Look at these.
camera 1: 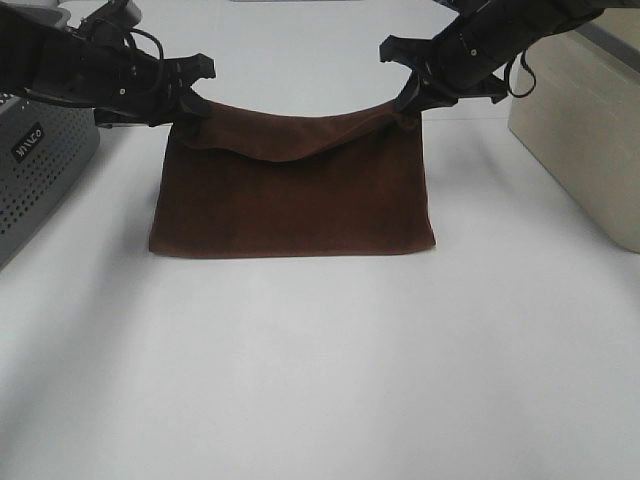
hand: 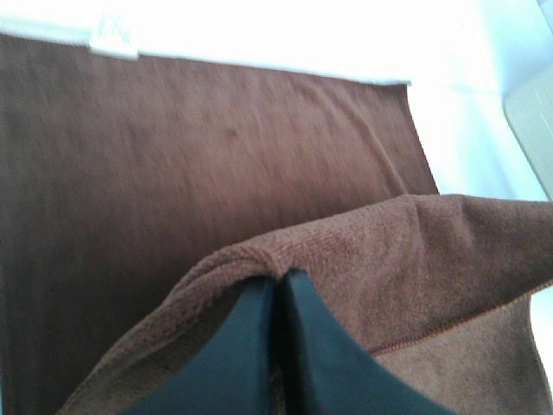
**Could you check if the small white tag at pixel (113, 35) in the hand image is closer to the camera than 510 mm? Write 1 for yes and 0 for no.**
1

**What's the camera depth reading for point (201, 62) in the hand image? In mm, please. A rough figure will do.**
305 mm

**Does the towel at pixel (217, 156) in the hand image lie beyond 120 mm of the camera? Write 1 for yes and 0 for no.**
1

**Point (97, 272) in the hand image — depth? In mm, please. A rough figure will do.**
219 mm

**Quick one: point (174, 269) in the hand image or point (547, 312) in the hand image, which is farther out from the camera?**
Point (547, 312) in the hand image

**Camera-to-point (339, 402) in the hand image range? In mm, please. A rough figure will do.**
62 mm

